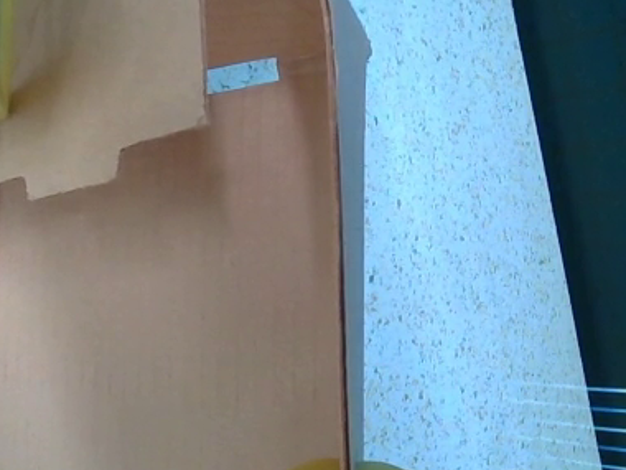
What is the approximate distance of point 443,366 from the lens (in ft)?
1.061

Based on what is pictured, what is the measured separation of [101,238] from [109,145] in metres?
0.053

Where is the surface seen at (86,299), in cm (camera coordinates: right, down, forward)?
(-4.8, 1.4, 14.0)

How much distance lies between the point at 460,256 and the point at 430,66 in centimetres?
10.0

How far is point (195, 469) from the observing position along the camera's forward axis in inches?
5.19

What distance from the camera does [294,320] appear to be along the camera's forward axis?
12.4 cm

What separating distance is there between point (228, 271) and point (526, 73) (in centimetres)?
37.1

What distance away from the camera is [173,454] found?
0.437 ft

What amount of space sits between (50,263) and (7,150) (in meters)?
0.048

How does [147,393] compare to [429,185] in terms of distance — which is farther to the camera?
[429,185]

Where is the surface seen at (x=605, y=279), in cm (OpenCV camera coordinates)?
(21.7, 3.3, 46.7)

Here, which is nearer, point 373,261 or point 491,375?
point 373,261

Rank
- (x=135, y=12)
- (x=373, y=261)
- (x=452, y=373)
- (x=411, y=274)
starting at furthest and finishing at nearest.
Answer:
(x=452, y=373) > (x=411, y=274) > (x=373, y=261) > (x=135, y=12)

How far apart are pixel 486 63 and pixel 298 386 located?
1.023ft

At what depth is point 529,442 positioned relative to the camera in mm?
395

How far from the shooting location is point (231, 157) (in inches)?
5.03

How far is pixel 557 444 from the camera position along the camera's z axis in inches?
16.92

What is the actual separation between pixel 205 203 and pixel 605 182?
1.272 ft

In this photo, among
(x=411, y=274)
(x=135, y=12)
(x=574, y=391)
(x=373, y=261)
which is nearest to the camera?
(x=135, y=12)

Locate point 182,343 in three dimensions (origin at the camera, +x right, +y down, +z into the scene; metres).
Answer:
(-0.027, 0.022, 0.133)

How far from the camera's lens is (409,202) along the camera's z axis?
31.0cm

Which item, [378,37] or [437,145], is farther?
[437,145]

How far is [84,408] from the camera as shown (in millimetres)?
140
